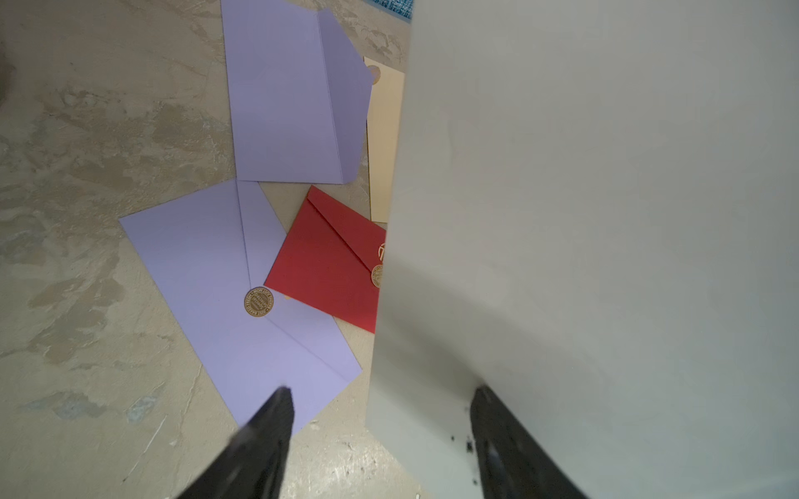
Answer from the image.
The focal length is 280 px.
For the jaws to reach the purple envelope at x=298, y=73, they need to travel 4.0 inches left, 4.1 inches up and 12.1 inches forward.
Taken left-right from the claw, the lavender envelope at x=206, y=241 is located 6.2 inches left.
The camera depth at the lavender envelope at x=206, y=241 is 9.6 inches.
Measured along the approach axis, the fingertips are short of the red envelope at x=328, y=262 by 7.5 inches.
The off-center distance of the red envelope at x=328, y=262 from the gripper centerline is 2.4 inches left.
